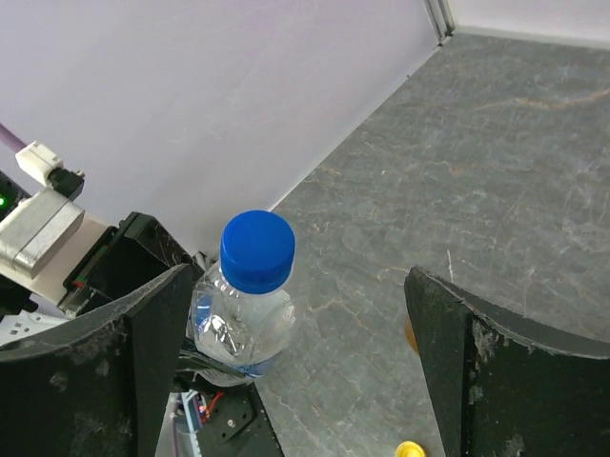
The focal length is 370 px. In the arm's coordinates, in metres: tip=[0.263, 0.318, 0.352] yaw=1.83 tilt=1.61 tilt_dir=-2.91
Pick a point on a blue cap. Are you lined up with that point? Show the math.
Blue cap: at (257, 243)
Spot straight below the gripper: (298, 273)
Offset right in the picture ≈ -0.010 m
Offset up in the picture ≈ 0.010 m
Picture right, in the arm's axes = (cos(yaw), sin(yaw)) = (cos(1.83), sin(1.83)) = (-0.256, 0.967)
Picture up, in the arm's axes = (-sin(yaw), cos(yaw)) = (-0.967, -0.256)
Move = offset right · picture right + offset up · picture up = -0.010 · (-0.256, 0.967) + 0.010 · (-0.967, -0.256) = (-0.007, -0.012) m
Goal = tip + move = (0.263, 0.318) + (-0.007, -0.012) = (0.256, 0.306) m
Length of the move = √((-0.007)² + (-0.012)²) = 0.014 m
Lined up (within 0.02 m)? 0.014 < 0.02, so yes
